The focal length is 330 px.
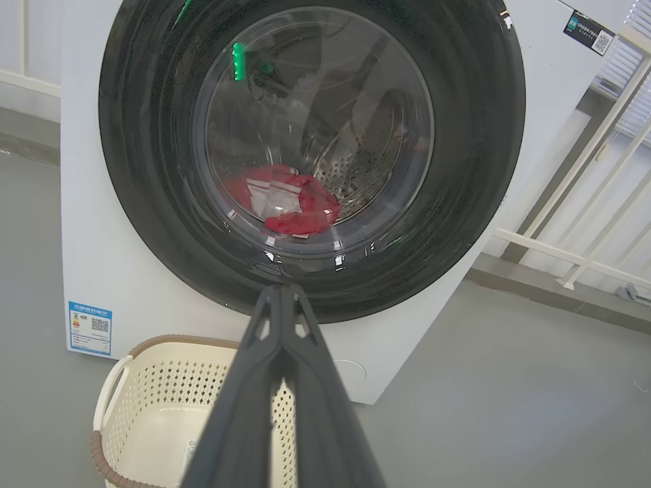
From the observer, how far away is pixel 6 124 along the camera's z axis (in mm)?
845

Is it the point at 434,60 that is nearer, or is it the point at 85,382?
the point at 434,60

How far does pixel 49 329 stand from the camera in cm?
51.2

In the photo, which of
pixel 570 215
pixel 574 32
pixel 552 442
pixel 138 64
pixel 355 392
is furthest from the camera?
pixel 570 215

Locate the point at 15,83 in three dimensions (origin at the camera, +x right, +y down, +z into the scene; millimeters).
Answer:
(-880, -458, 804)

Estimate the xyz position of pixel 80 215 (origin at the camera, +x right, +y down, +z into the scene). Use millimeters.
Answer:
(-305, -36, 377)

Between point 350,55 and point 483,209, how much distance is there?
9.43 inches

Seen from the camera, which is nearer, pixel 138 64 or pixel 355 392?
pixel 138 64

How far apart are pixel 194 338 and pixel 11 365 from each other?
11.20 inches

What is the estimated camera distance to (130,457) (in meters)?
0.41

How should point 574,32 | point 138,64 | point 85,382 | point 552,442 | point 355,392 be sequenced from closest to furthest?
point 138,64 → point 574,32 → point 85,382 → point 355,392 → point 552,442

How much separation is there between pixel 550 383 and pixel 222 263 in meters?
1.04

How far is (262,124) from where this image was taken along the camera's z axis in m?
0.44

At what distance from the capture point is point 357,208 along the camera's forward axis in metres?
0.49

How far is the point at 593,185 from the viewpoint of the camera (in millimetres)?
1250

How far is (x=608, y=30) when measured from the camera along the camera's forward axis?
37.6 cm

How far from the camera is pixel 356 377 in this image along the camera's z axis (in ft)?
1.94

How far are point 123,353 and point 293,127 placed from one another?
17.53 inches

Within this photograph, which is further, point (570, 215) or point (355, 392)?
point (570, 215)

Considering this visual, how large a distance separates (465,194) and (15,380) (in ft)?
2.20

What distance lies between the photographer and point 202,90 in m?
0.35

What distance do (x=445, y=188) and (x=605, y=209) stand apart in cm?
127.9

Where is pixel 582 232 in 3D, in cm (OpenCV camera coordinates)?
(99.7, -4.7, 134.9)
